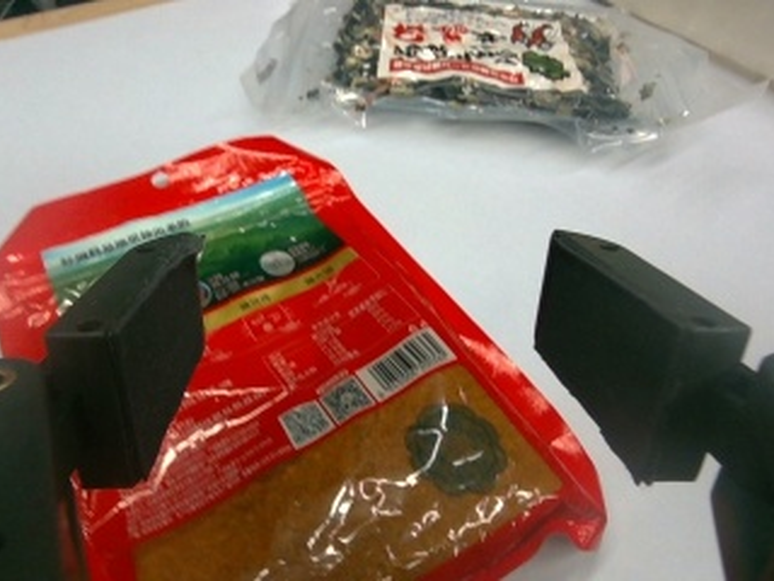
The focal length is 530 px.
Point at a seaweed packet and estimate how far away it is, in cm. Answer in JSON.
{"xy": [562, 66], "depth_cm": 31.1}
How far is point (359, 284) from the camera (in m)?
0.202
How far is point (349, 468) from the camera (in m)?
0.147
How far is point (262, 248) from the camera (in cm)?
22.2
